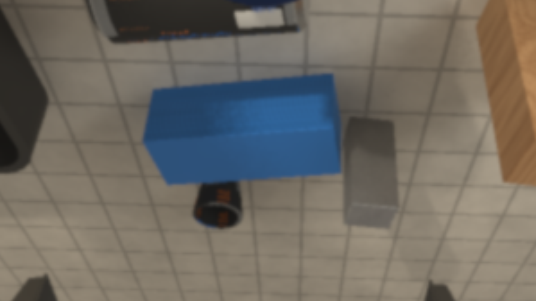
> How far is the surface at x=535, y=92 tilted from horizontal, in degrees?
90
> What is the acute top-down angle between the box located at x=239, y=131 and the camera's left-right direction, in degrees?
11
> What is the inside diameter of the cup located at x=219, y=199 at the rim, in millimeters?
39
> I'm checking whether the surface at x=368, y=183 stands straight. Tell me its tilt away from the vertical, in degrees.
0
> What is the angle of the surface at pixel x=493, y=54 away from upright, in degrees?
0
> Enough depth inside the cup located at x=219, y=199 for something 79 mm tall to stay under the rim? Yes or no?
no
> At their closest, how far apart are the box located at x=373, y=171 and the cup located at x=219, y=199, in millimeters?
105
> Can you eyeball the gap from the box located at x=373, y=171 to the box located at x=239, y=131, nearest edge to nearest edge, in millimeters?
6
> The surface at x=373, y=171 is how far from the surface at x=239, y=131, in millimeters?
109
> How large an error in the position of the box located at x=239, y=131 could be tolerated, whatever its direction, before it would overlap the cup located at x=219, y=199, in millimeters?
48
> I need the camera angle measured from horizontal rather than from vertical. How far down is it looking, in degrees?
37
